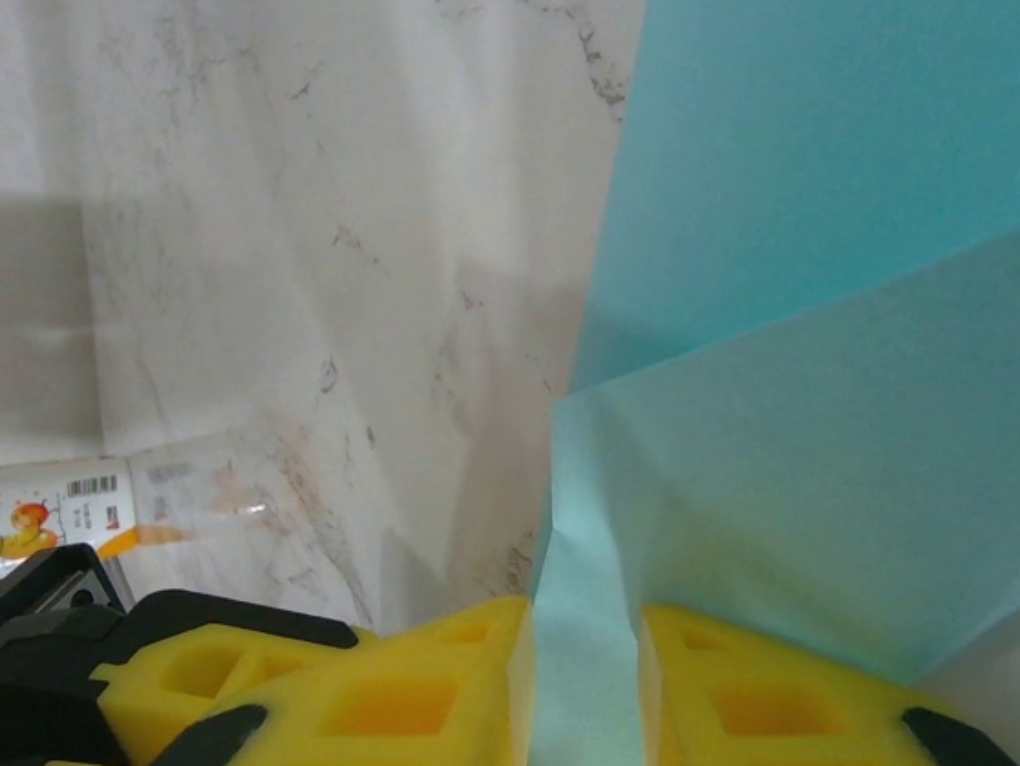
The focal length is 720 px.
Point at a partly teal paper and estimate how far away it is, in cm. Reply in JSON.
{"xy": [863, 476], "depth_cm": 6.8}
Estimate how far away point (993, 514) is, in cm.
6.1
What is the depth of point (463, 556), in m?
0.140
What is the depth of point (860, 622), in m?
0.072
